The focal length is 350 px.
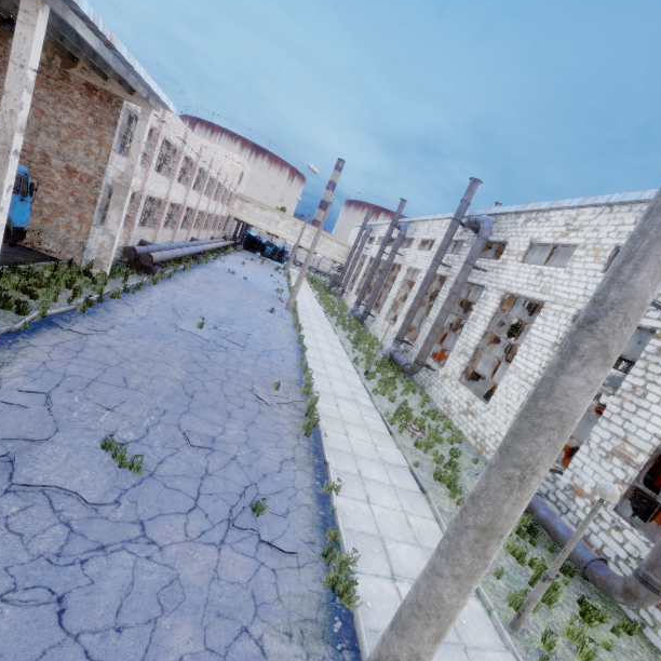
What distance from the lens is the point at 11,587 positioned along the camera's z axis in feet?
13.7

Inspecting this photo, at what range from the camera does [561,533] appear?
9.50 meters

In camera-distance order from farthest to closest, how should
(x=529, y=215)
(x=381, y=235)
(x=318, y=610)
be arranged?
(x=381, y=235) → (x=529, y=215) → (x=318, y=610)

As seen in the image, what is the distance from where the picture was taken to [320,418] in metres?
11.8

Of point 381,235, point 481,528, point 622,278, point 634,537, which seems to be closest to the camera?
point 622,278

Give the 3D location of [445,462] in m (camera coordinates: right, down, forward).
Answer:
(4.19, 4.82, 12.54)

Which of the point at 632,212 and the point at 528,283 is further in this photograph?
the point at 528,283

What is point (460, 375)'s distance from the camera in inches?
720

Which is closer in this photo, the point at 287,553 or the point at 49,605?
the point at 49,605

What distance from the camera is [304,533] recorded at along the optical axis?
6818 mm

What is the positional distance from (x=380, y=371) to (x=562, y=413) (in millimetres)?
17740

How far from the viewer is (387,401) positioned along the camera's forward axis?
1627 cm

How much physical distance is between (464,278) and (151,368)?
1610cm

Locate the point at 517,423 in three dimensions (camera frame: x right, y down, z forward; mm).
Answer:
(1560, 779, 2874)

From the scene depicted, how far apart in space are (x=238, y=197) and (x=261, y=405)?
47.4m

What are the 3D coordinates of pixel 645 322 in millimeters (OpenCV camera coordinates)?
(9664, -243, 10643)

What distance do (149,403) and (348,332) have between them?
20734mm

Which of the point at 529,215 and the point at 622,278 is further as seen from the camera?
the point at 529,215

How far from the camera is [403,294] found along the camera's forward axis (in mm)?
31446

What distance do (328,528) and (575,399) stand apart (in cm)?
614

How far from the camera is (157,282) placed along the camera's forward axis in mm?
18419

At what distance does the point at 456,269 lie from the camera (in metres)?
22.4

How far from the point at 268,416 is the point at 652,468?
2382 centimetres
